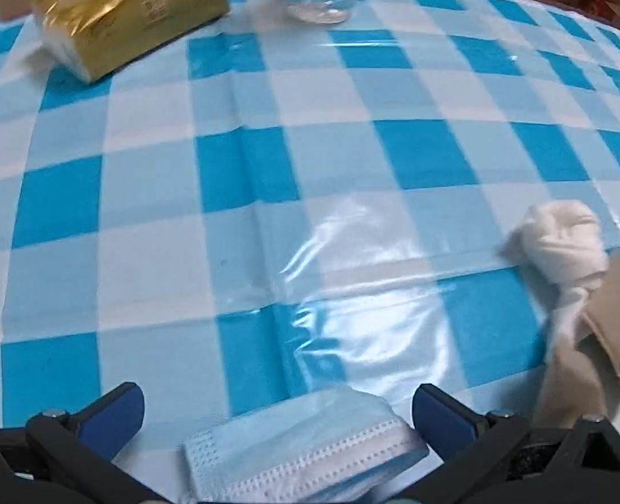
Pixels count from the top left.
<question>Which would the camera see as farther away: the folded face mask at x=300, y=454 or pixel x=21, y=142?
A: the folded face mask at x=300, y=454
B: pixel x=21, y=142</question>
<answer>B</answer>
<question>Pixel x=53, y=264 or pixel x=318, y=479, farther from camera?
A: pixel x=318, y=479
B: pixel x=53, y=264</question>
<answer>B</answer>
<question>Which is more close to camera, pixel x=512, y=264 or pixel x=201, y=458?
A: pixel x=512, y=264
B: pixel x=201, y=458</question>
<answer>B</answer>
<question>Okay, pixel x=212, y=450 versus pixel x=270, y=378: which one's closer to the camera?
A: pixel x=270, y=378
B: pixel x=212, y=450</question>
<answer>B</answer>
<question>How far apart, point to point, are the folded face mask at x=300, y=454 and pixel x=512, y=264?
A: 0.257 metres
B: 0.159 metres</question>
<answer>B</answer>
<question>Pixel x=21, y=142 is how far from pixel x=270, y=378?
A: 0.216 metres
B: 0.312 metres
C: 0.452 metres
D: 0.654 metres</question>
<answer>A</answer>
